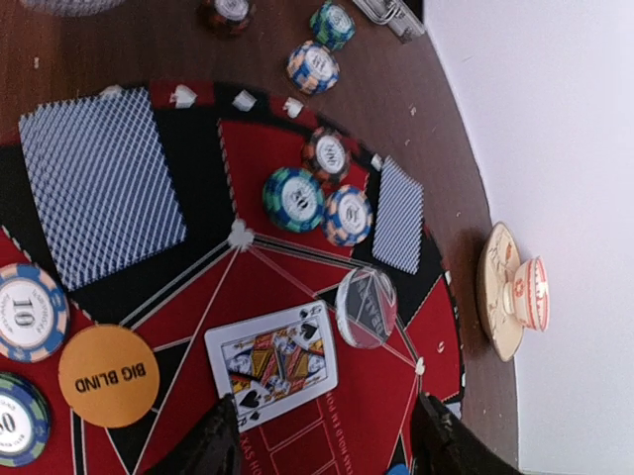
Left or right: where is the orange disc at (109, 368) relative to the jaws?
Left
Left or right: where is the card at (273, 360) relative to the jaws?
Left
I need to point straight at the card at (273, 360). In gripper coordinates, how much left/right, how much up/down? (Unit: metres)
Left: 0.030 metres and down: 0.054 metres
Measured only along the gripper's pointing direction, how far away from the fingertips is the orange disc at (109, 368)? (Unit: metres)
0.024 metres
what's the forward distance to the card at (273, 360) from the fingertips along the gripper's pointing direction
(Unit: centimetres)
7.8 centimetres
